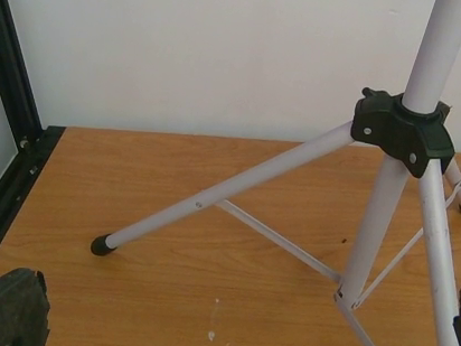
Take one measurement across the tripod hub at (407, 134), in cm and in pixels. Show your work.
True size ~ 5.6 cm
Edge pixels: (352, 122), (452, 145)
Apparent size = sqrt((452 - 352)**2 + (145 - 122)**2) = 103 px
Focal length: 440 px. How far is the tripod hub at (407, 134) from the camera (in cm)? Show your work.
Distance = focal length * true size / apparent size = 440 * 5.6 / 103 = 23.9 cm
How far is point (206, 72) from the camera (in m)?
0.571
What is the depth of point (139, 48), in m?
0.553
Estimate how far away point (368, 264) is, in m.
0.323
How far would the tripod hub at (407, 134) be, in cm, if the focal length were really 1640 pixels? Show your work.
Distance = focal length * true size / apparent size = 1640 * 5.6 / 103 = 89.2 cm
